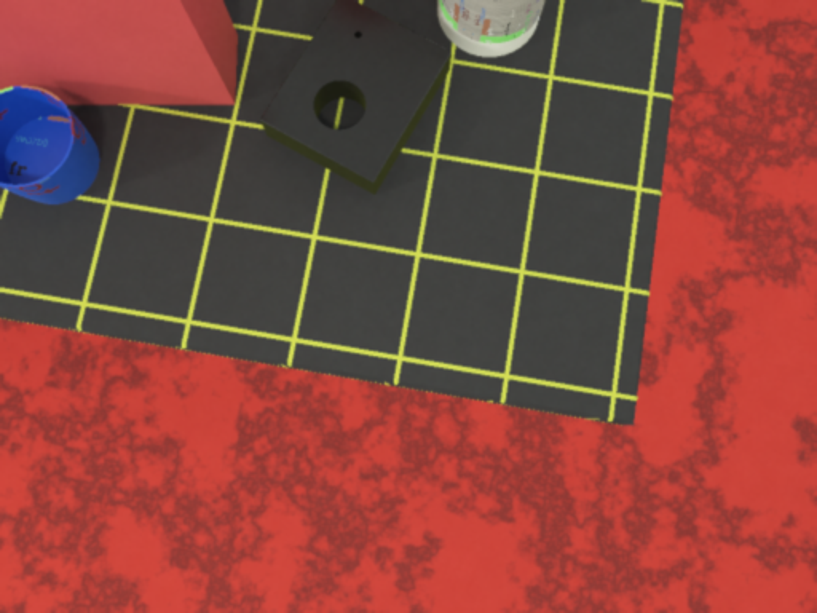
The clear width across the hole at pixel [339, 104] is 1.1 in.
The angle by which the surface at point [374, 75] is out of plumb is 90°.
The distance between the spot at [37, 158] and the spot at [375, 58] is 7.7 in.
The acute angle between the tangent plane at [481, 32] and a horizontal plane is 90°.
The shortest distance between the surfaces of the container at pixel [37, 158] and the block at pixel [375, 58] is 3.7 in.
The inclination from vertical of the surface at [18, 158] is 90°.
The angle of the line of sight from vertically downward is 9°.
